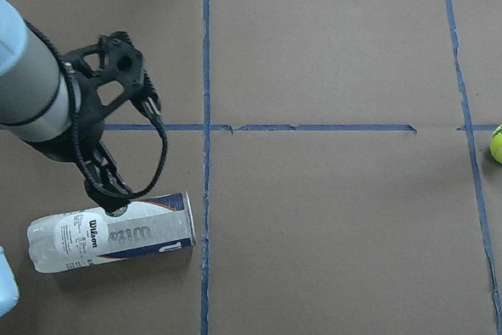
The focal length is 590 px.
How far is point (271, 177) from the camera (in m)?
0.87
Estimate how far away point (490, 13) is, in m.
0.97
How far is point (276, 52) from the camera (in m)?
0.94
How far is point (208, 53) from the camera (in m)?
0.94
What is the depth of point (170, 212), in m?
0.77
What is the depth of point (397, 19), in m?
0.97
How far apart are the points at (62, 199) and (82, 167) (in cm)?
27.6
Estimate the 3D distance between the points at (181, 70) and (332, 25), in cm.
25.9
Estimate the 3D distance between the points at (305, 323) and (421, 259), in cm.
18.9
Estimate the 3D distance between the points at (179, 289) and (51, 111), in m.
0.38
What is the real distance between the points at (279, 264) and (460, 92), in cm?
40.3
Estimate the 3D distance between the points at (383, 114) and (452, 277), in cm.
26.1
